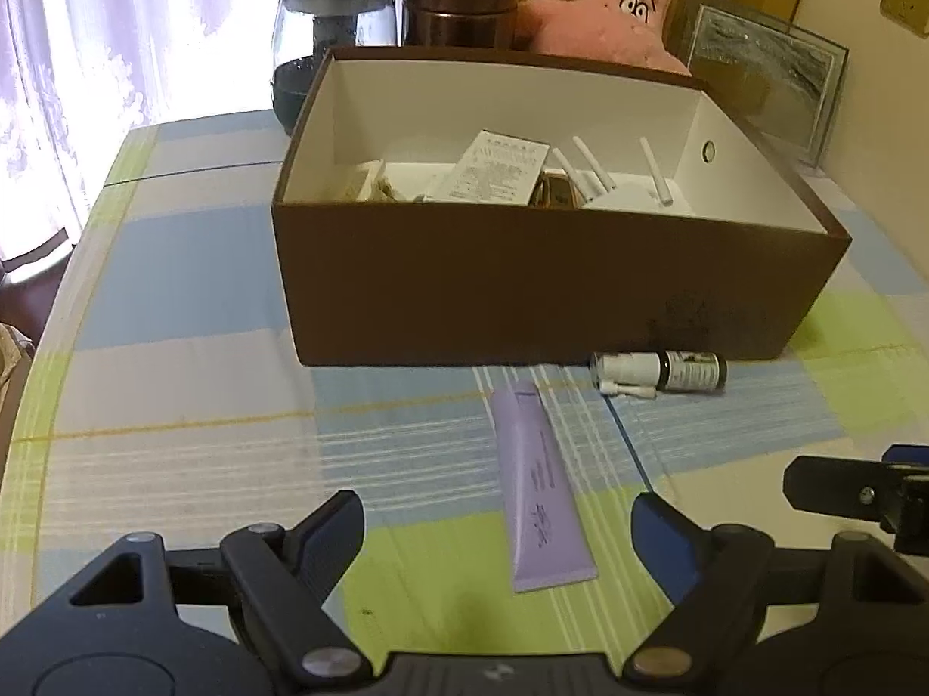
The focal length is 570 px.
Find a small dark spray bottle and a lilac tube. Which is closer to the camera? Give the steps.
Small dark spray bottle: pixel (660, 371), depth ~ 34.5 cm
Lilac tube: pixel (543, 488), depth ~ 28.2 cm
Compare the depths: 28.2 < 34.5
Answer: lilac tube
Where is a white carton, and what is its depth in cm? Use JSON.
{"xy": [503, 167], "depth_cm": 39.1}
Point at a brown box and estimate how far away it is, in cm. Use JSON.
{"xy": [543, 292], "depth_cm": 30.8}
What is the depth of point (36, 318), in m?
1.277
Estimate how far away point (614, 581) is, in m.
0.272
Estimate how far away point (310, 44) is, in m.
0.427
